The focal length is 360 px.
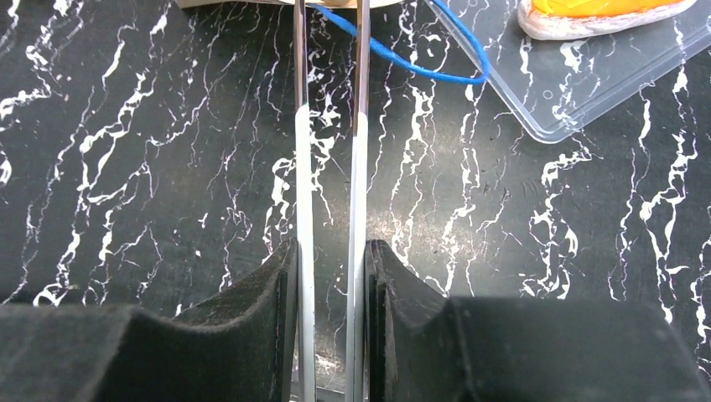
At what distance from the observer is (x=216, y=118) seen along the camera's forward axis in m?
0.401

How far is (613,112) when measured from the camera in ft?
1.321

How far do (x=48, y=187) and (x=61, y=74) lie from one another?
13.4 cm

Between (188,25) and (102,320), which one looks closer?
(102,320)

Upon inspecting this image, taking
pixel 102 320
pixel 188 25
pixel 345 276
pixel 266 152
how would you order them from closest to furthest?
1. pixel 102 320
2. pixel 345 276
3. pixel 266 152
4. pixel 188 25

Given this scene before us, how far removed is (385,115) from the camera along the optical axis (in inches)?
15.83

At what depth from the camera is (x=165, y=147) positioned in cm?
39.4

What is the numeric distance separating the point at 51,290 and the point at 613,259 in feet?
1.881

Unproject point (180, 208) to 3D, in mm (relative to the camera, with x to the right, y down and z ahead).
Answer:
(-184, 4, 381)

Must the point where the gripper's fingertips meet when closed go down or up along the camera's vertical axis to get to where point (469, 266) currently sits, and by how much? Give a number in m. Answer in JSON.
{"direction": "down", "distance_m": 0.046}

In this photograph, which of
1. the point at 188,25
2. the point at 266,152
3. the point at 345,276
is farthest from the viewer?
the point at 188,25

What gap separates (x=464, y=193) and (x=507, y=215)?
0.164ft

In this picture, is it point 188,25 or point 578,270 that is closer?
point 578,270

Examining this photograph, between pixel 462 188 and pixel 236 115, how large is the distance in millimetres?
260

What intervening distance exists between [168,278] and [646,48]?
1.934ft

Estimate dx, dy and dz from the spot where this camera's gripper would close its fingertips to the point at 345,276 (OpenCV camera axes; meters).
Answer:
(-0.003, 0.055, 0.216)

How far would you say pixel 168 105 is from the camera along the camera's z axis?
1.326 feet

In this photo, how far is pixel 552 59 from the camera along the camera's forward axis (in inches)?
16.39

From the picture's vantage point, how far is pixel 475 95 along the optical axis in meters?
0.407

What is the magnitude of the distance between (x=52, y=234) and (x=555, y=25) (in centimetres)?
57.2

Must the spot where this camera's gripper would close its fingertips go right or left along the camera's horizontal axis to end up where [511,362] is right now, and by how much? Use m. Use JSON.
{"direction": "right", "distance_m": 0.022}

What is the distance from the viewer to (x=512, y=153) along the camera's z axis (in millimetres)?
393

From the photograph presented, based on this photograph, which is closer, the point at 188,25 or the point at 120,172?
the point at 120,172

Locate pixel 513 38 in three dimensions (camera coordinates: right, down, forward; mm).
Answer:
(184, -194, 422)

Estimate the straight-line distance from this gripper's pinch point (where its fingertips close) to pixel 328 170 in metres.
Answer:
0.247

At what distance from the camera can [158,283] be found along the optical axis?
1.198ft

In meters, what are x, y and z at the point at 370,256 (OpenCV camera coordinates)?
(0.005, 0.017, 0.121)
